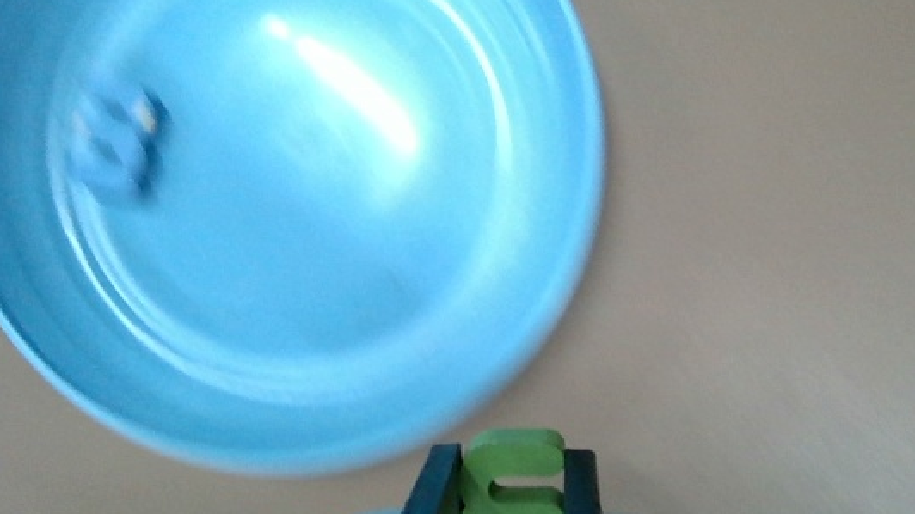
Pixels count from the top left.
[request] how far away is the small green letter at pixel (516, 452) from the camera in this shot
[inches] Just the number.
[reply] 5.9
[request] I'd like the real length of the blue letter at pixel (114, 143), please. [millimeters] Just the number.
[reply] 37
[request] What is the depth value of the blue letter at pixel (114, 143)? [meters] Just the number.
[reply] 0.215
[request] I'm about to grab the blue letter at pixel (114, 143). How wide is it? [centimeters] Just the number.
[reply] 2.5
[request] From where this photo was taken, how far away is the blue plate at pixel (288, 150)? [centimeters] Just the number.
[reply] 22.3
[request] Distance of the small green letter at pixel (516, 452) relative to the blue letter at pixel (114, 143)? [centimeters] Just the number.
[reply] 17.0
